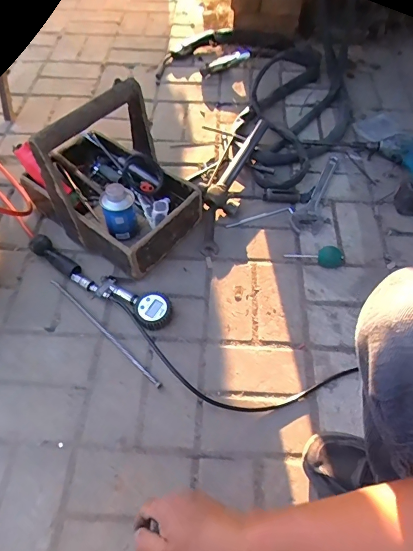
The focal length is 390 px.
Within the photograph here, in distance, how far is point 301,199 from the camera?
912 mm

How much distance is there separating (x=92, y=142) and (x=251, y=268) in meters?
0.475

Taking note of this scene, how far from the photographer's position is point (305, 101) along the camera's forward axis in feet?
3.631

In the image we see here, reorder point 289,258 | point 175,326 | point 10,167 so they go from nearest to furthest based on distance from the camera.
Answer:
1. point 175,326
2. point 289,258
3. point 10,167

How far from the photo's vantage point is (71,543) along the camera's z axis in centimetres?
56.2

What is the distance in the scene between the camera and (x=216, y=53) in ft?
4.110

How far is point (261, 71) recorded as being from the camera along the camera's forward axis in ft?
3.763

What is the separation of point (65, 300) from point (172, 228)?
0.259 metres

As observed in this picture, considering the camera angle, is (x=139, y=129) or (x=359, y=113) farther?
(x=359, y=113)

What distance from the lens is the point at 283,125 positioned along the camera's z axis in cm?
103.9

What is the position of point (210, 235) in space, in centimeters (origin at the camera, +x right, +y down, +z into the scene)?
(0.9, -8.9, 87.1)

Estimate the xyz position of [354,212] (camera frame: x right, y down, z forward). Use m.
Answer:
(0.346, -0.148, 0.906)

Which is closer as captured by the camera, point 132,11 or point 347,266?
point 347,266

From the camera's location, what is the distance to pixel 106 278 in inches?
30.94

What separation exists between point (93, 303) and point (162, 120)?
0.625m

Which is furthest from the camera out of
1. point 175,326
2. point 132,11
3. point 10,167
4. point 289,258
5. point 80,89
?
point 132,11

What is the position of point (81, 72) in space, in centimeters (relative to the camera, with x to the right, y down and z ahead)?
(-39.5, -64.4, 123.0)

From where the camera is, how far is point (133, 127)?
817mm

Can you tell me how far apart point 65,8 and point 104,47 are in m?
0.328

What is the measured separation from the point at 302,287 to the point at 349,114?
1.821ft

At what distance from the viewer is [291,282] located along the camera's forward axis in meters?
0.813

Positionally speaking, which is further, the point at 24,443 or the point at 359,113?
the point at 359,113

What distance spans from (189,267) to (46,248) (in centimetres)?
30.5
